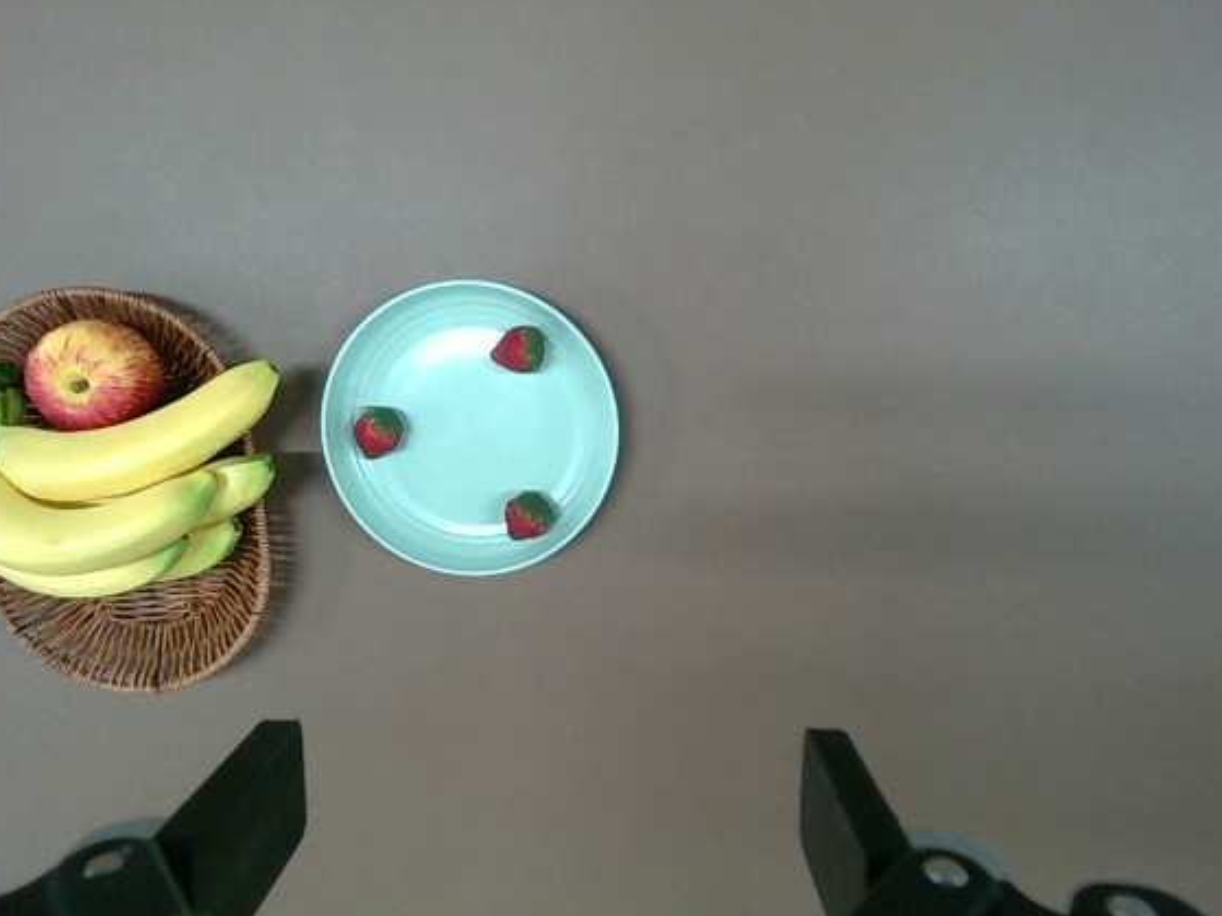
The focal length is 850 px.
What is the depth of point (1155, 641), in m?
0.609
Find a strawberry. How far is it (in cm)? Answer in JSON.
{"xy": [521, 348], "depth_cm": 54.3}
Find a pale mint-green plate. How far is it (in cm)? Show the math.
Position in the image: (497, 433)
Opposite edges: (322, 427), (617, 427)
Span in the image = 617 - 322 = 295 px
Physical span ~ 19.6 cm
Depth = focal length * physical span / span in the image = 850 * 19.6 / 295 = 56.5 cm
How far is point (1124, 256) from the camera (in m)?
0.561
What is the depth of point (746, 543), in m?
0.599
